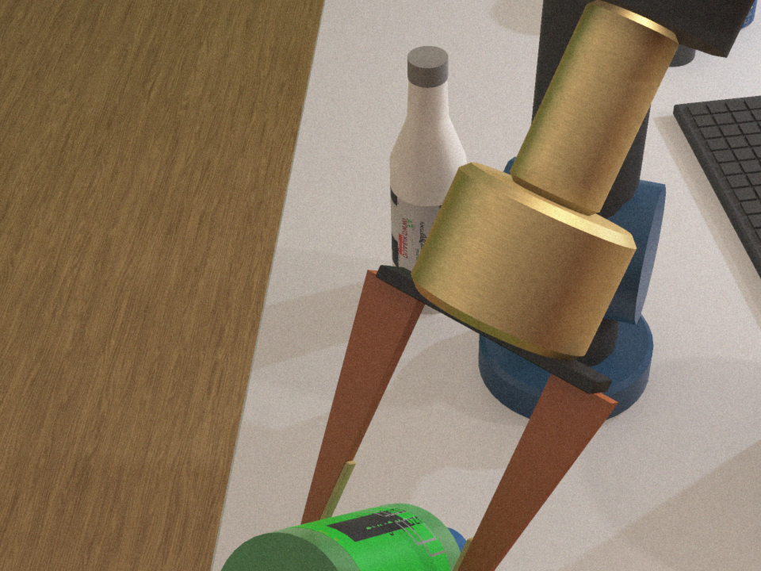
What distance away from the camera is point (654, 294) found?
113.7cm

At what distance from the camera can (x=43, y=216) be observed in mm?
2742

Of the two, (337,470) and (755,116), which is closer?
(337,470)

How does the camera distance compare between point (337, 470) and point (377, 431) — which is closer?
point (337, 470)

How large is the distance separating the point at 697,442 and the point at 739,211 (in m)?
0.267

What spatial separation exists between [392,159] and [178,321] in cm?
151.2

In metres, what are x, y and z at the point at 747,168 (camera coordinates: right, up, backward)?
(0.334, 0.106, -1.234)

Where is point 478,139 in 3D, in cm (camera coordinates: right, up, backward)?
(9.4, 14.0, -130.6)

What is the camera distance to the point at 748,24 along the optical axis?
4.717 feet

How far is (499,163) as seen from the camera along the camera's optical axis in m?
1.277

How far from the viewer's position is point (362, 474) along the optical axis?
1.000 m

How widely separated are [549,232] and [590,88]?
2.39 inches

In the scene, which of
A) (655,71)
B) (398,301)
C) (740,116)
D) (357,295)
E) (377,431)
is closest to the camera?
(655,71)

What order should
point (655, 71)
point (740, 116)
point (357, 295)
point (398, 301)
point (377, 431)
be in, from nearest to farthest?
point (655, 71)
point (398, 301)
point (377, 431)
point (357, 295)
point (740, 116)

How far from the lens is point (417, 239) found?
1.073m

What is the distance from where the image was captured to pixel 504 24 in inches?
57.45

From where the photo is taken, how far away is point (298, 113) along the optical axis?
2989 mm

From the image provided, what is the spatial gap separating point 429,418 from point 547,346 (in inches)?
20.15

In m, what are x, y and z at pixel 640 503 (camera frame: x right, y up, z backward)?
(0.186, -0.156, -0.974)

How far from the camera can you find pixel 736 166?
4.058 ft

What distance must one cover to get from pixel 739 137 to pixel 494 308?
809 millimetres

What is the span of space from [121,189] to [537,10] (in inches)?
59.07

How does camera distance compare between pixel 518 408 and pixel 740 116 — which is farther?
pixel 740 116
